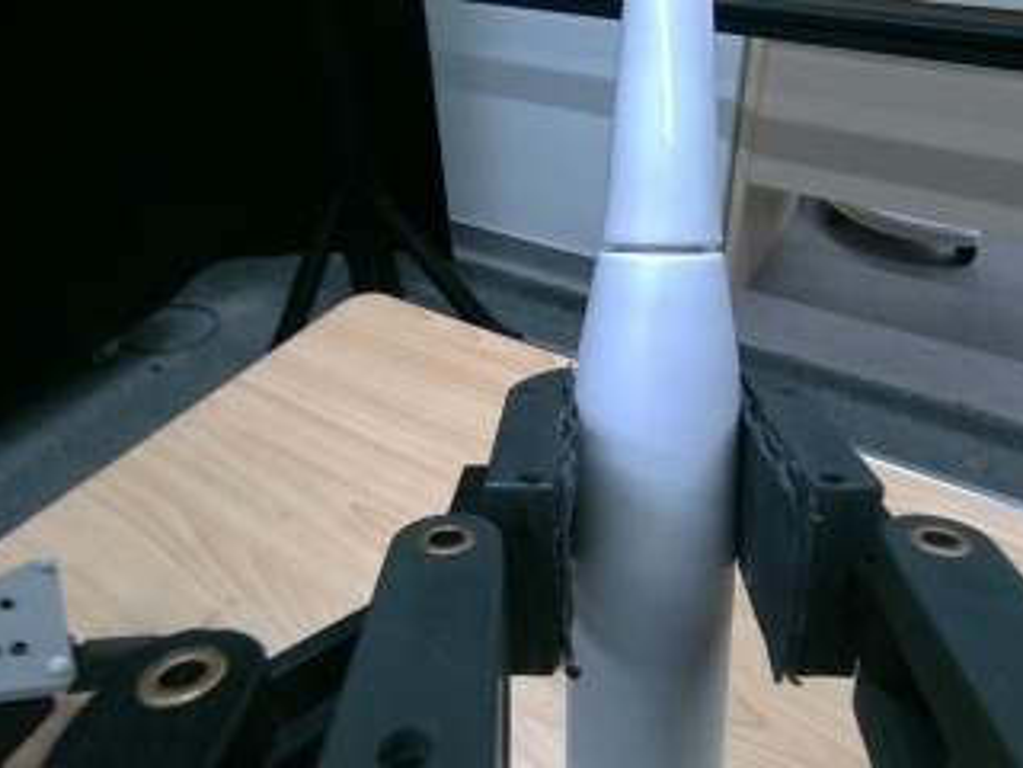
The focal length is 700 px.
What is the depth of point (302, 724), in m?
0.062
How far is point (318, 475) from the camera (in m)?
0.432
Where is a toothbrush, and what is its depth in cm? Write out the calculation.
Pixel: (656, 369)
Opposite edges: (577, 382), (740, 385)
Span in pixels = √((740 - 577)² + (385 - 382)²) = 163 px
True span ≈ 2.2 cm
Distance = focal length · true span / span in pixels = 700 · 2.2 / 163 = 9.4 cm
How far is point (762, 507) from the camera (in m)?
0.087
